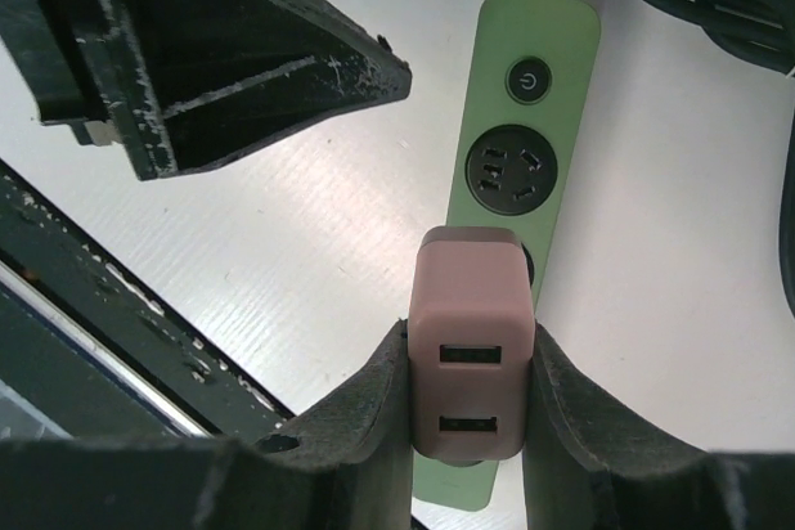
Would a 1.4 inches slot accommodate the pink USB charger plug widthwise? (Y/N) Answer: Y.
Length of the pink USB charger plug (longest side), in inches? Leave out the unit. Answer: 2.2
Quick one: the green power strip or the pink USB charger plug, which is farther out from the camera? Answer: green power strip
